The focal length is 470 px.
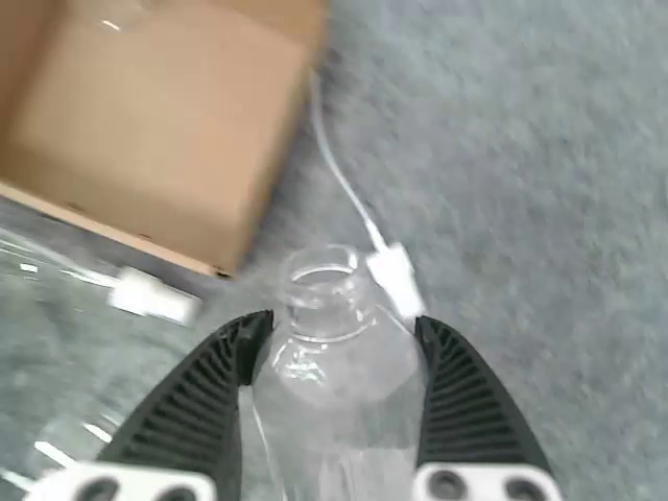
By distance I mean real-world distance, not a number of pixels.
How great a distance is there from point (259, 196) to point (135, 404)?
13.5cm

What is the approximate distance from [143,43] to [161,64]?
0.056 ft

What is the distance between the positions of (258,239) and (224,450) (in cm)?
19.9

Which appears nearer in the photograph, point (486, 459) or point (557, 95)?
point (486, 459)

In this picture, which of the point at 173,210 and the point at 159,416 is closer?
the point at 159,416

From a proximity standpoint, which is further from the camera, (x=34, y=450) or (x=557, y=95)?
(x=557, y=95)

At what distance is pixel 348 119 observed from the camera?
11.45 inches

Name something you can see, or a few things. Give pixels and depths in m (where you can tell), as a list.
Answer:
- cardboard box [156, 116]: 0.282 m
- clear bottle [326, 314]

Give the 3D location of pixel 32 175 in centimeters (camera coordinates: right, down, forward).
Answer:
(-18.1, -4.4, 27.5)

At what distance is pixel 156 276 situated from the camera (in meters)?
0.27

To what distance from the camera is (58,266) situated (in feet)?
0.87

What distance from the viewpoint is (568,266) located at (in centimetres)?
28.6

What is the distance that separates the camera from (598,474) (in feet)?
0.89

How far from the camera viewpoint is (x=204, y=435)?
0.293ft

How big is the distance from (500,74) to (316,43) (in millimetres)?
119

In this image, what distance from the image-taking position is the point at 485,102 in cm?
29.7

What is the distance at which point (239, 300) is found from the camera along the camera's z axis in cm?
27.4

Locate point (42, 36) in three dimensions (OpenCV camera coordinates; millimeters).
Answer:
(-169, -121, 262)
